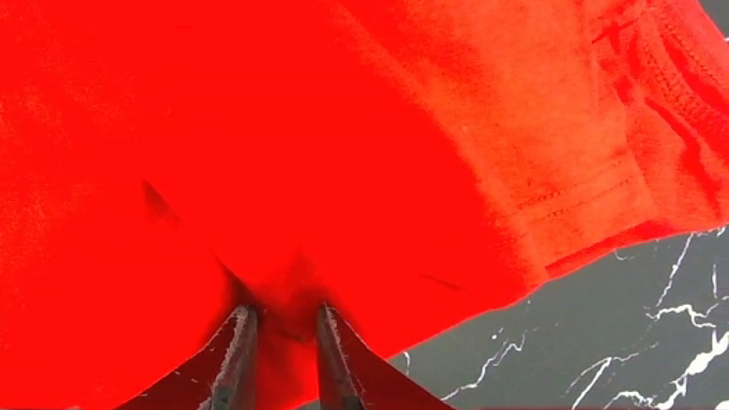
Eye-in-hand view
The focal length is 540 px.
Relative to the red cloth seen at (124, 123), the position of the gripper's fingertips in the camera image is lower.
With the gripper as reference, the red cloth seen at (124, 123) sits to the left.
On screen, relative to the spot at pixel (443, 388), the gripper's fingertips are higher.
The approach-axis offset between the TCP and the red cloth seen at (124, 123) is 21 mm.
